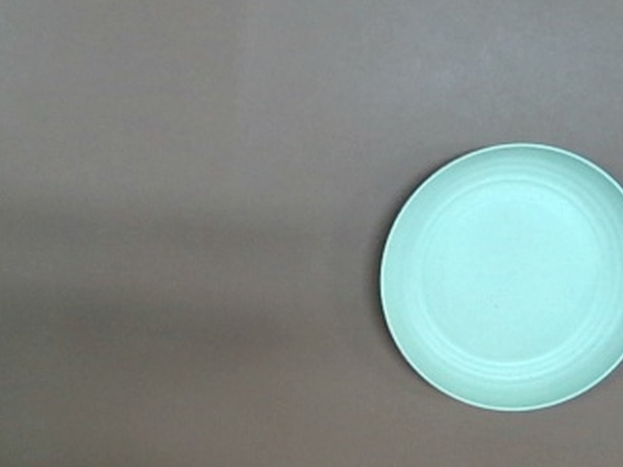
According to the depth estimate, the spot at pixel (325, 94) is sixty centimetres from the camera.
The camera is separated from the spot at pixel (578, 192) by sixty centimetres.
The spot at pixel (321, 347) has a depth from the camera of sixty-four centimetres.
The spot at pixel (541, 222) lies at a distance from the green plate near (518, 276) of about five centimetres.
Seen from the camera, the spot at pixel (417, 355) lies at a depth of sixty-one centimetres.
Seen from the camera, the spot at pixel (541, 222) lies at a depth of sixty-one centimetres.
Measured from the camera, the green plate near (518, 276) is sixty-one centimetres away.
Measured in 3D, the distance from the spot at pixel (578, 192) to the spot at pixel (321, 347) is twenty-six centimetres.
